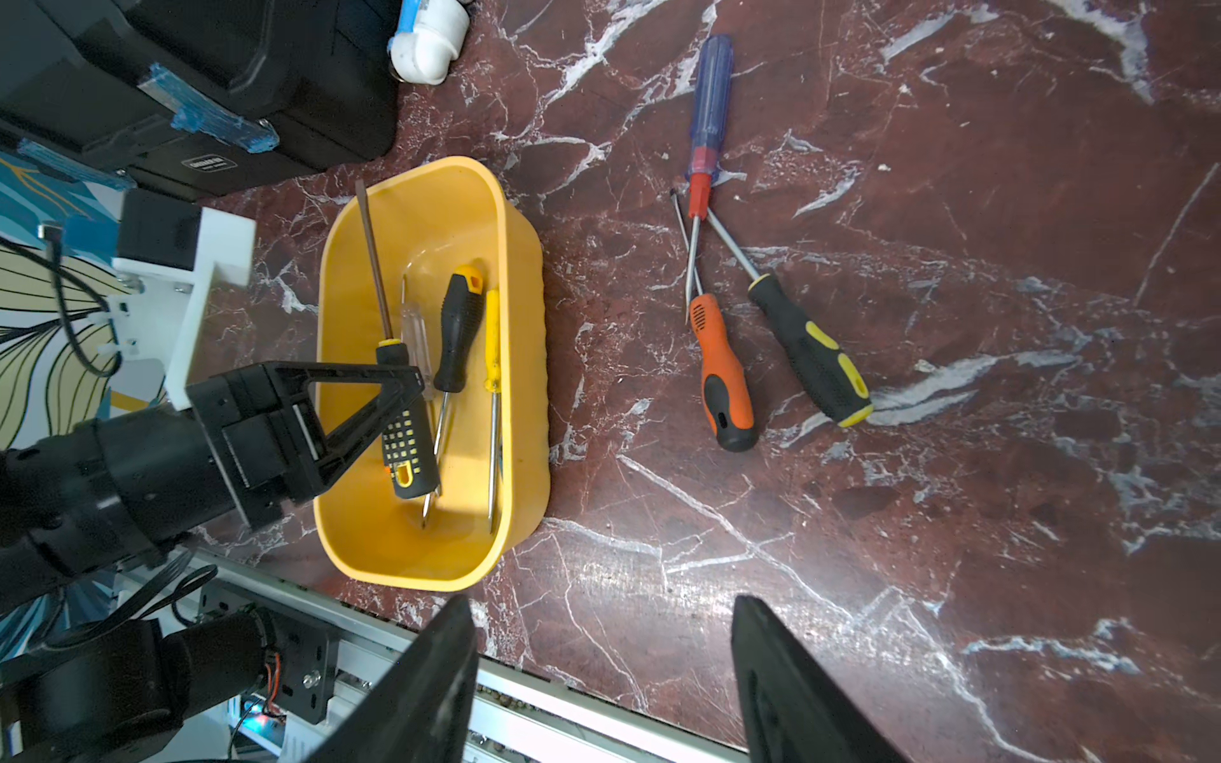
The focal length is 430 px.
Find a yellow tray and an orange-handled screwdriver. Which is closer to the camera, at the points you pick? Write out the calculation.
Yellow tray: at (447, 220), depth ≈ 32.9 cm
Orange-handled screwdriver: at (722, 377), depth ≈ 23.0 cm
Compare the depths: 23.0 < 32.9
Closer: orange-handled screwdriver
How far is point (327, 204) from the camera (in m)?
0.425
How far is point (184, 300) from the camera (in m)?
0.202
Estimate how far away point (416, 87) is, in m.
0.386
